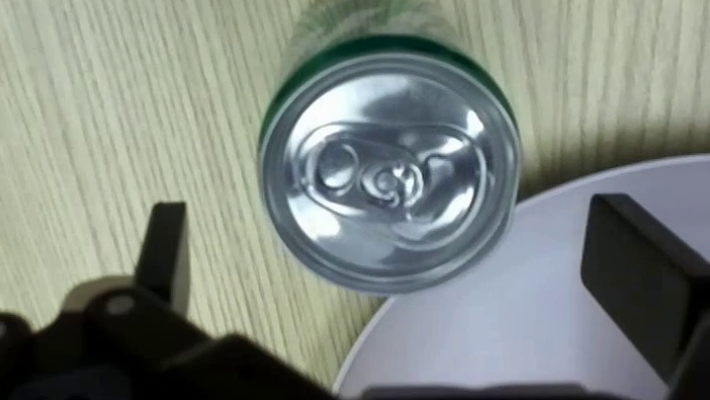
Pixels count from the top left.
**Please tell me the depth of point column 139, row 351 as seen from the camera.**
0.103 meters.

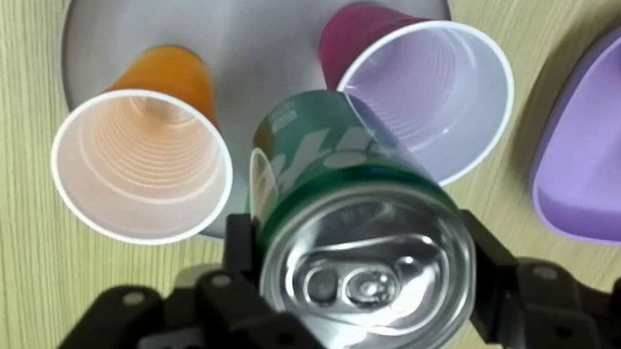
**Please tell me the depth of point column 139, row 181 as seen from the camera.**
0.330 meters.

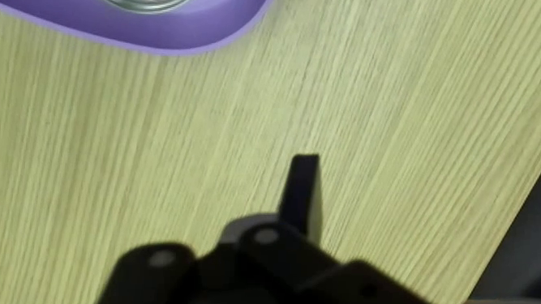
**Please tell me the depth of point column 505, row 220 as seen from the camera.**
0.440 meters.

